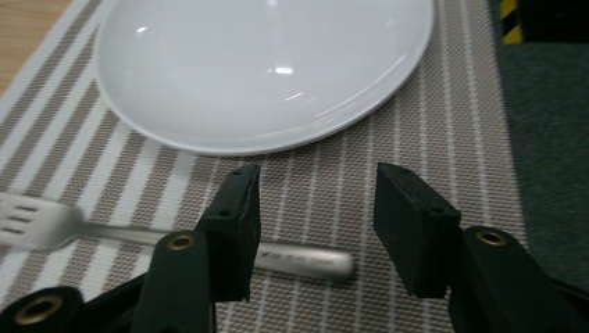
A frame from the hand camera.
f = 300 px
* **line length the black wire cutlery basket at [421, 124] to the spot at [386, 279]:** No black wire cutlery basket in view.
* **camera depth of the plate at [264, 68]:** 18.2 centimetres.
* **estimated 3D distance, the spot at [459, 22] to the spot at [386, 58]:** 6.1 centimetres.
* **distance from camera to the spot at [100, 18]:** 22.7 centimetres.
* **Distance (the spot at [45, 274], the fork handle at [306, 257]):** 12.3 centimetres.
